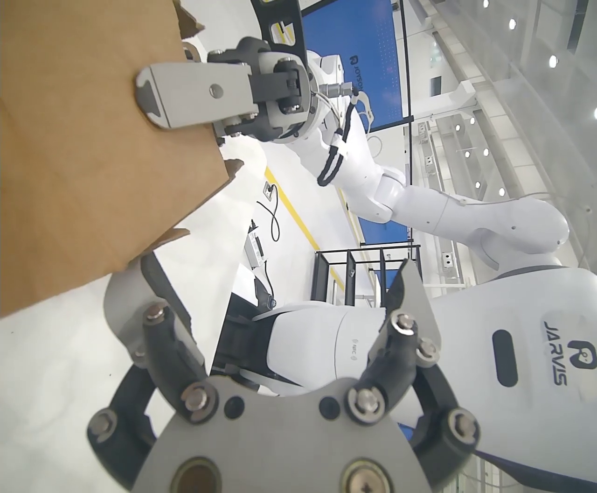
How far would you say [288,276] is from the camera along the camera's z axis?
2.039 m

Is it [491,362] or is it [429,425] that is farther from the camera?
[491,362]

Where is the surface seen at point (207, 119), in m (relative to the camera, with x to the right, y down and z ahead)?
(-0.032, -0.054, 0.090)

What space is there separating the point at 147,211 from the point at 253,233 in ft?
4.646

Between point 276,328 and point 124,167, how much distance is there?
0.561 meters

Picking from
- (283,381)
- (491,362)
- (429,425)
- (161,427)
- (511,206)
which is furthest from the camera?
(283,381)

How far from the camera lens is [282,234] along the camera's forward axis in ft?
6.540

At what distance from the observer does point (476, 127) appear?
449.6 cm

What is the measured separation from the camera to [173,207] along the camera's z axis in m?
0.092

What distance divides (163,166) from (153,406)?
0.358m

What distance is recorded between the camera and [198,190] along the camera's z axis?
10.4 centimetres

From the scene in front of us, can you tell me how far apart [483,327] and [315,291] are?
2.166 meters

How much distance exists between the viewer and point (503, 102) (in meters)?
3.980

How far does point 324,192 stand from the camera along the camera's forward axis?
3.123 m

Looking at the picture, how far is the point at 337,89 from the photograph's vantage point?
188mm

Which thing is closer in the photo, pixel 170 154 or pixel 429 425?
pixel 429 425

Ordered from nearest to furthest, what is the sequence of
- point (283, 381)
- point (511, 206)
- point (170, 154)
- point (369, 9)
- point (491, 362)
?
point (170, 154)
point (491, 362)
point (511, 206)
point (283, 381)
point (369, 9)

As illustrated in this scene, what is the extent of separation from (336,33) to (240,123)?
2.967 metres

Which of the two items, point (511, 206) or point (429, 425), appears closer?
point (429, 425)

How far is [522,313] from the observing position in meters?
0.268

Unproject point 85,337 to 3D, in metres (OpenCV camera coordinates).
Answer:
(-0.226, 0.098, 0.238)

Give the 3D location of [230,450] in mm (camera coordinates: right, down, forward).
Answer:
(-13, 46, 49)

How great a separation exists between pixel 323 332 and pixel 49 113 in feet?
1.663
